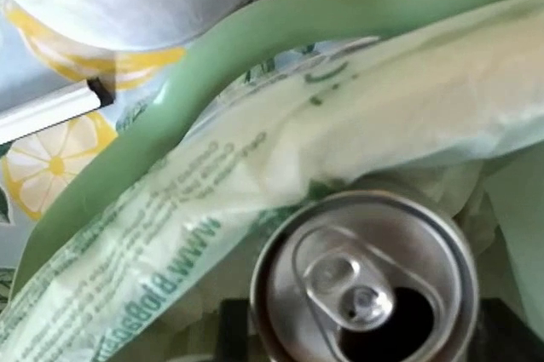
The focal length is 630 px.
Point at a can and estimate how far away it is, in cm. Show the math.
Pixel: (365, 298)
Opposite edges: (264, 346), (469, 248)
Span in the image = √((469 − 264)² + (346 − 248)²) = 227 px
Actual span ≈ 5.5 cm
Distance = focal length × actual span / span in the image = 630 × 5.5 / 227 = 15.3 cm
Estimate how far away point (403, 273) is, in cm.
15.2
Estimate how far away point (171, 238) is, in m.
0.145
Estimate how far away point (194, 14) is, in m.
0.303
